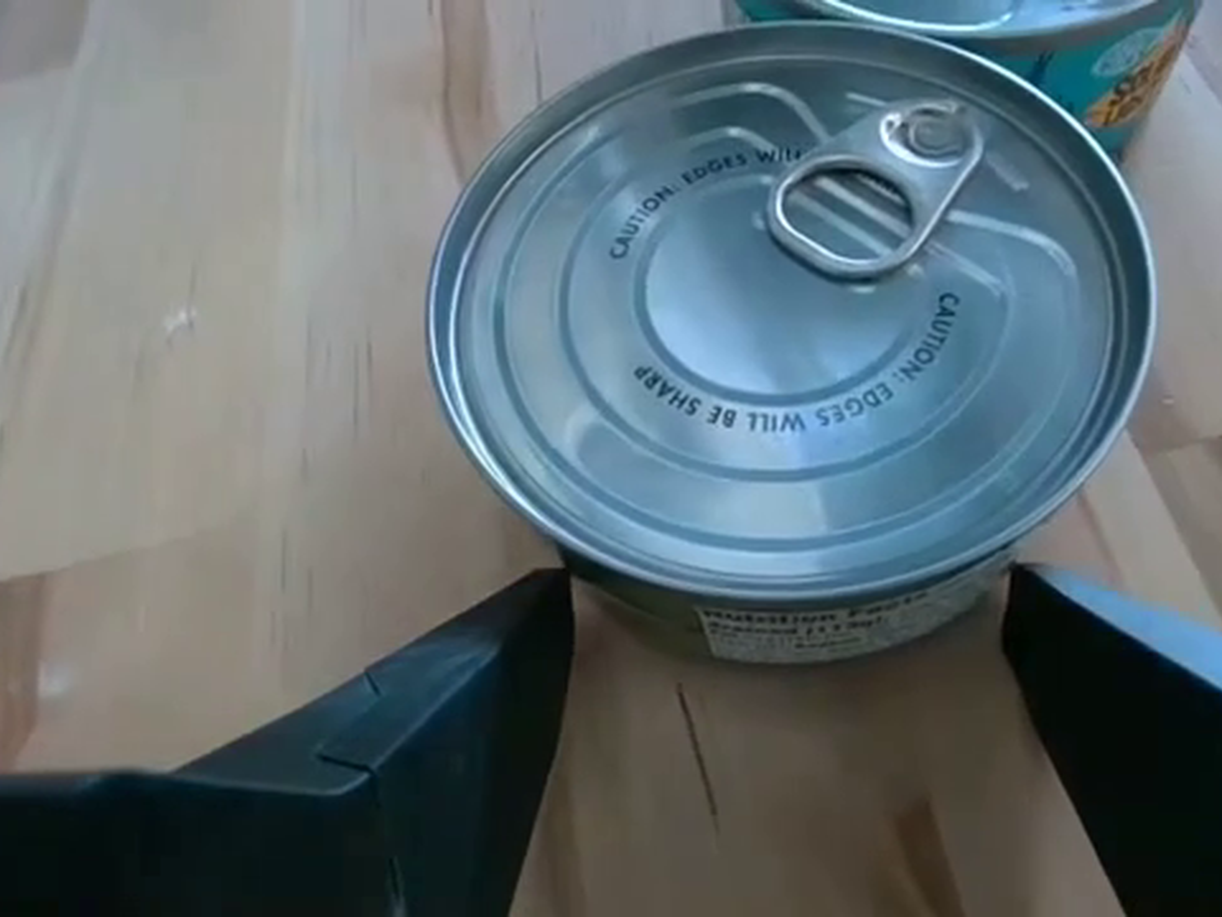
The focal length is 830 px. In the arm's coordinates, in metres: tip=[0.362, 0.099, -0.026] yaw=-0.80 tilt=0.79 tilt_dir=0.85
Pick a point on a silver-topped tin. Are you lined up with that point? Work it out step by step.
Silver-topped tin: pixel (787, 431)
Spot straight below the gripper: (806, 601)
Gap right in the picture ≈ -0.002 m
Gap up in the picture ≈ 0.009 m
Picture right, in the arm's axes = (cos(yaw), sin(yaw)) = (cos(-0.80), sin(-0.80)) = (0.697, -0.717)
Picture up, in the arm's axes = (-sin(yaw), cos(yaw)) = (0.717, 0.697)
Move = gap right × picture right + gap up × picture up = -0.002 × (0.697, -0.717) + 0.009 × (0.717, 0.697) = (0.005, 0.008) m
Goal = tip + move = (0.362, 0.099) + (0.005, 0.008) = (0.367, 0.107) m
Distance to move = √(0.005² + 0.008²) = 0.009 m
Lined up (within 0.02 m)? 0.009 < 0.02, so yes
